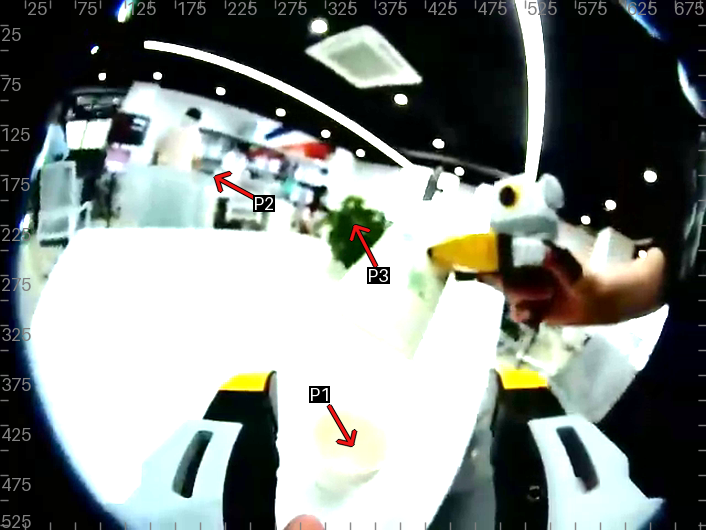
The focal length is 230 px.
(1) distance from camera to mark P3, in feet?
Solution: 2.5
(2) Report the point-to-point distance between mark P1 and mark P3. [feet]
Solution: 2.2
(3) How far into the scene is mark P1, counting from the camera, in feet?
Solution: 0.5
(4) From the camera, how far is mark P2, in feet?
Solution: 11.9
